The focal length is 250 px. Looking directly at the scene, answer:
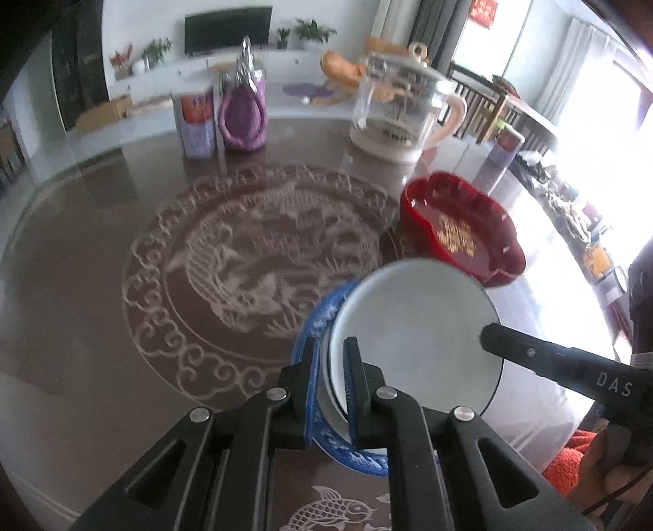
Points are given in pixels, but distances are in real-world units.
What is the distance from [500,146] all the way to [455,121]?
22.6 cm

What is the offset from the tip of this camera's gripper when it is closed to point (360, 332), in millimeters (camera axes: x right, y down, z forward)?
(16, -7, 3)

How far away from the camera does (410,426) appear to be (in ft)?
0.210

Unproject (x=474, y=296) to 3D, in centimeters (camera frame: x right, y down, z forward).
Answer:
(9.3, 1.0, 14.4)

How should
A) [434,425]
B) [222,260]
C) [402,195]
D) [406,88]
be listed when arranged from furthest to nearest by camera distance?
[406,88], [402,195], [222,260], [434,425]

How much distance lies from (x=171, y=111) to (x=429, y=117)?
229.7cm

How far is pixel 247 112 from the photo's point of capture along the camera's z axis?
0.939 ft

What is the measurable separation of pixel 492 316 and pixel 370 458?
0.119 m

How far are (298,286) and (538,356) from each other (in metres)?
0.207

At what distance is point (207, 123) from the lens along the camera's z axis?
282 mm

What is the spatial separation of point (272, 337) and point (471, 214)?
1.038 ft

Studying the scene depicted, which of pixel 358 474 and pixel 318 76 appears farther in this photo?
pixel 318 76

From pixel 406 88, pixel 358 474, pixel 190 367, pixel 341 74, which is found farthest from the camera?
pixel 341 74

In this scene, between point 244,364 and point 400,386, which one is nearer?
point 400,386

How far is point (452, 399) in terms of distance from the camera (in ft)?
0.424

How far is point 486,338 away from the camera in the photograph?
0.133m

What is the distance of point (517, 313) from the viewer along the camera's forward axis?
27.3 cm

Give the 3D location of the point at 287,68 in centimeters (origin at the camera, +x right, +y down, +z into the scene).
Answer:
(-42.9, -212.4, 181.4)

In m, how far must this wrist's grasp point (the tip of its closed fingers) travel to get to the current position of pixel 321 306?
0.045

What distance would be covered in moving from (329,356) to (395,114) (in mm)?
386

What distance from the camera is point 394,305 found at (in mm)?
144

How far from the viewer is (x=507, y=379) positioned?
22.2 cm

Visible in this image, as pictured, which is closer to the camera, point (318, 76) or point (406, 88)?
point (406, 88)

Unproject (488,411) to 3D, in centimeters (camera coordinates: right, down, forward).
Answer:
(16.6, 13.7, 20.0)

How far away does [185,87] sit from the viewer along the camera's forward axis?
23.4 centimetres

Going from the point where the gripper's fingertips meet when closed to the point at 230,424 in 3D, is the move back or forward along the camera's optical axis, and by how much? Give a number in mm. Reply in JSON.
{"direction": "back", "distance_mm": 61}

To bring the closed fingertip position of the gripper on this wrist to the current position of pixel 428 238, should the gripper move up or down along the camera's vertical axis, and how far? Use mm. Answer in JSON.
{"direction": "up", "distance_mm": 78}
